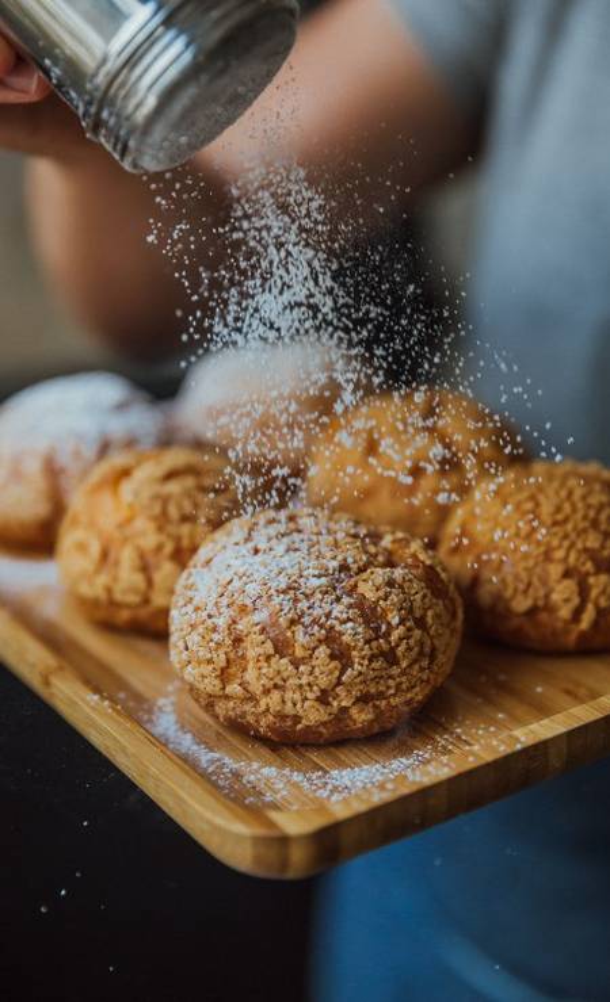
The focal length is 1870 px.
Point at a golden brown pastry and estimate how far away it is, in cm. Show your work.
Pixel: (313, 626)
Edge pixels: (172, 623), (460, 628)
Span in the image = √((460 − 172)² + (628 − 623)²) = 288 px
Physical span ≈ 7.3 cm
Distance from the camera = focal length × physical span ÷ span in the image = 1870 × 7.3 ÷ 288 = 47.4 cm
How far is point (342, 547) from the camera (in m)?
0.491
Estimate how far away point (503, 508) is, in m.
0.523
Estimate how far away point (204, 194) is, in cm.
45.9
